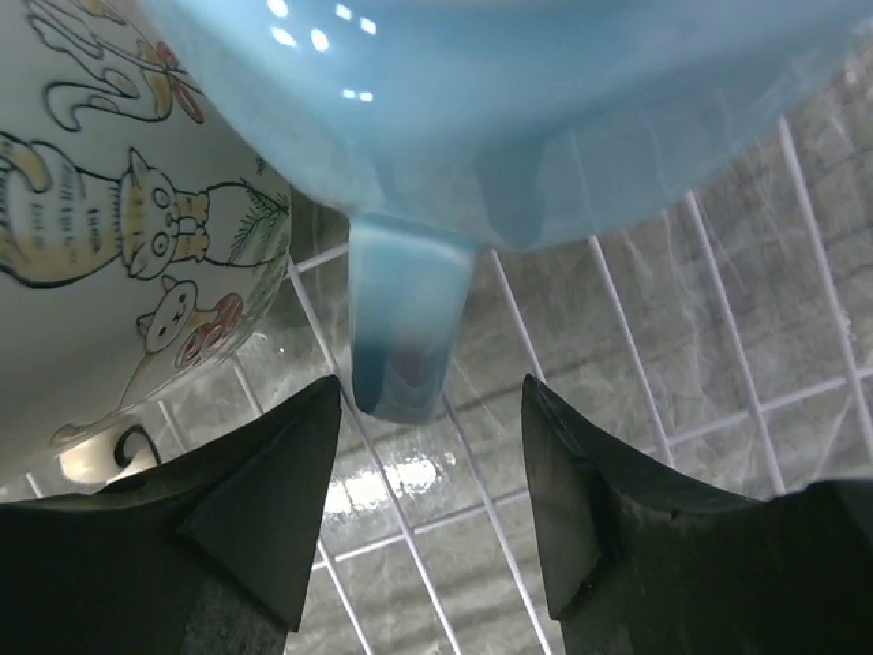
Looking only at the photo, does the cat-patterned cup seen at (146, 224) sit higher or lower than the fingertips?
higher

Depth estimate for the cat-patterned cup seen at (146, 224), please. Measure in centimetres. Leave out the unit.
8.4

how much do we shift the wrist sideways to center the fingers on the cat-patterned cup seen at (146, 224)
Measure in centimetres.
left 4.2

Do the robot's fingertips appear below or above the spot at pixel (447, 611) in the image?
above

